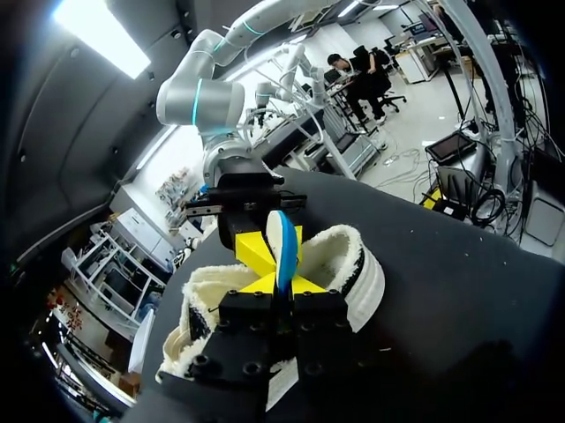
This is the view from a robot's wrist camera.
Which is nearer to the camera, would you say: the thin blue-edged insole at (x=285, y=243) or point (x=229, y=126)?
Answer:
The thin blue-edged insole at (x=285, y=243).
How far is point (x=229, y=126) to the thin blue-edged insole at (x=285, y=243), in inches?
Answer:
10.6 inches.
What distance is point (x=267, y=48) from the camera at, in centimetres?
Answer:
362.0 centimetres.
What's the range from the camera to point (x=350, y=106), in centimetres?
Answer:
210.9 centimetres.
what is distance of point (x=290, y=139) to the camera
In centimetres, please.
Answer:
123.6 centimetres.
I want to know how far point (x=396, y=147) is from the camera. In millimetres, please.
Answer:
1582 millimetres.
